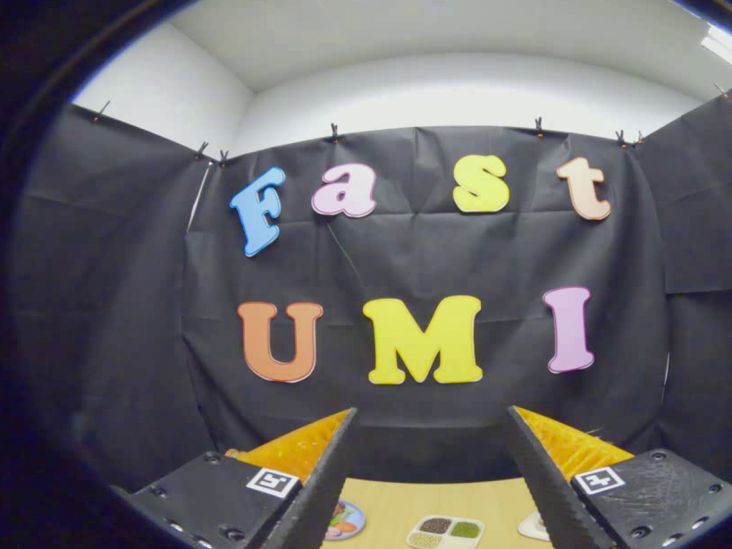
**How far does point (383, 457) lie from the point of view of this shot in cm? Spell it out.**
seventy-six centimetres

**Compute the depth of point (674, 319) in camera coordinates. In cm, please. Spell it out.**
fifty-two centimetres

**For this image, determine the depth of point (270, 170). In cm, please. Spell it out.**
ninety-eight centimetres

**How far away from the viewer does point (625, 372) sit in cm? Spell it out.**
sixty centimetres

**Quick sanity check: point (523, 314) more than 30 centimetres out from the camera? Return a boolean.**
true

